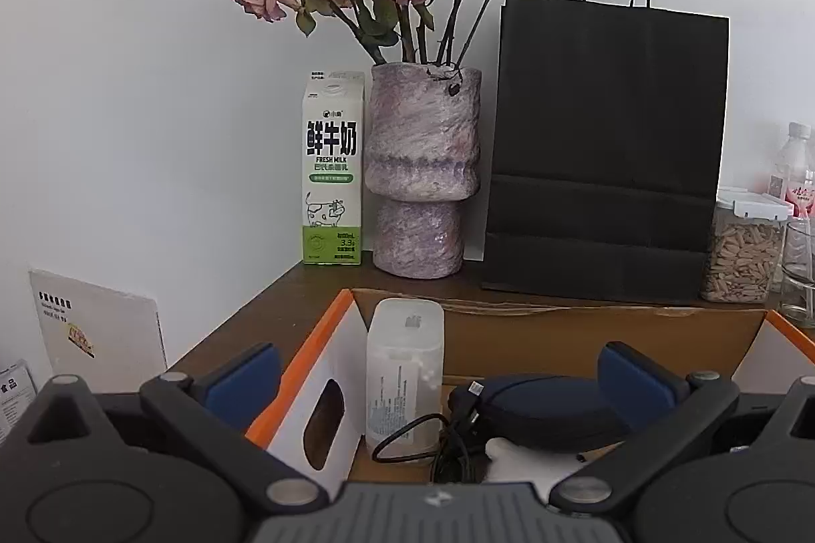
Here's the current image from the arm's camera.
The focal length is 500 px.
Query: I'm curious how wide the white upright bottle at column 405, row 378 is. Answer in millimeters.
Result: 41 millimeters
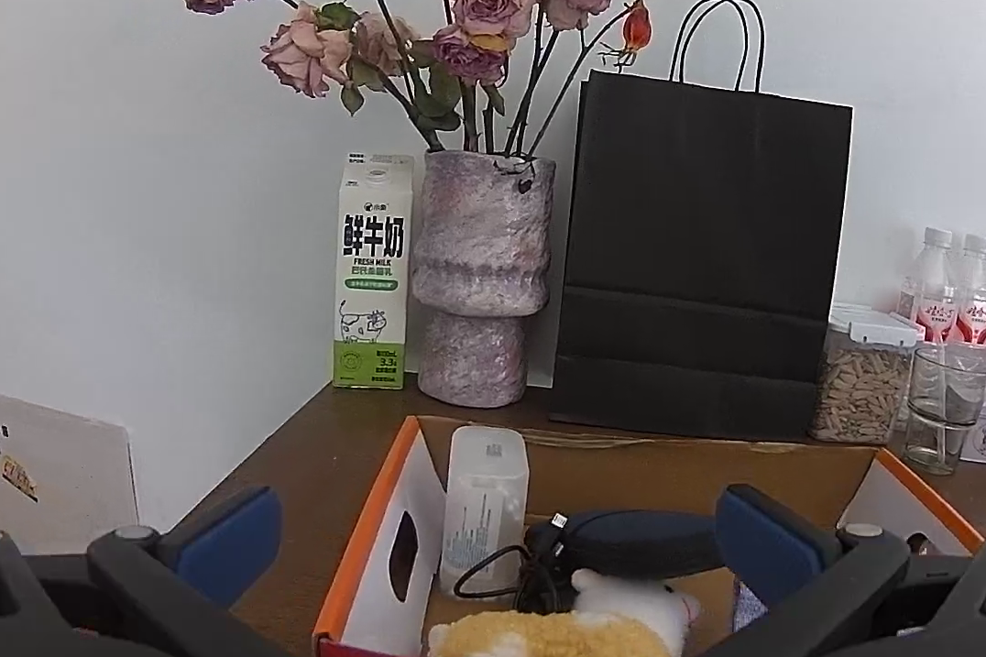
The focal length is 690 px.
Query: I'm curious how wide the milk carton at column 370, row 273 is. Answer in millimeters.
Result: 71 millimeters
